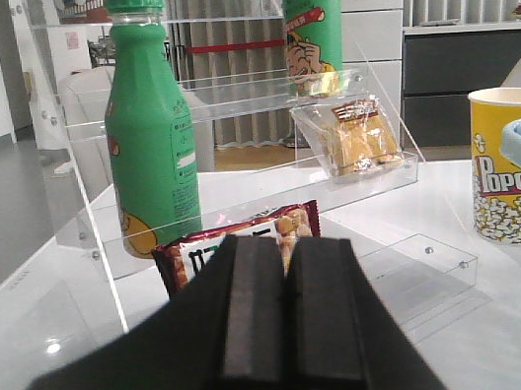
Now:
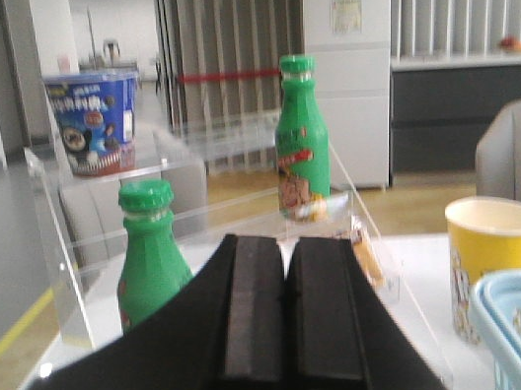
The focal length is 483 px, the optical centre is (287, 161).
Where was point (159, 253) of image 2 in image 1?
[150, 72]
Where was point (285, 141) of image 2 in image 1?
[294, 0]
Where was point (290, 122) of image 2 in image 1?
out of view
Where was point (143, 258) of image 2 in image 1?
[133, 76]
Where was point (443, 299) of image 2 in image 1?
[462, 206]
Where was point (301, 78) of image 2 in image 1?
out of view
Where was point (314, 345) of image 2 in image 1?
on the gripper
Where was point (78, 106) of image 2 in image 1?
out of view
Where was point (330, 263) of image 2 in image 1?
on the gripper
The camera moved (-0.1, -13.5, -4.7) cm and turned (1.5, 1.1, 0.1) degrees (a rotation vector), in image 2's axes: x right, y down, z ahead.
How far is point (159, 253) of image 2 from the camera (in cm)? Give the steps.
In image 1: (150, 72)
Lens distortion: small
Without the rotation = (150, 72) rotated by (-1.5, -1.1, -0.1) degrees = (140, 85)
Parallax in y = 85 - 253 = -168 px
Pixels from centre = 85 - 161 = -76 px
Depth = (focal length * move down - pixels from centre * move ahead) / parallax = (483 * (-13.5) - (-76) * (-4.7)) / (-168) = (-6520.5 - 357.2) / (-168) = -6877.7 / (-168) = 40.9 cm
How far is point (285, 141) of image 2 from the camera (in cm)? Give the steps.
In image 1: (294, 0)
Lens distortion: small
Without the rotation = (294, 0) rotated by (-1.5, -1.1, -0.1) degrees = (284, 14)
Parallax in y = 14 - 141 = -127 px
Pixels from centre = 14 - 161 = -147 px
Depth = (focal length * move down - pixels from centre * move ahead) / parallax = (483 * (-13.5) - (-147) * (-4.7)) / (-127) = (-6520.5 - 690.9) / (-127) = -7211.4 / (-127) = 56.8 cm
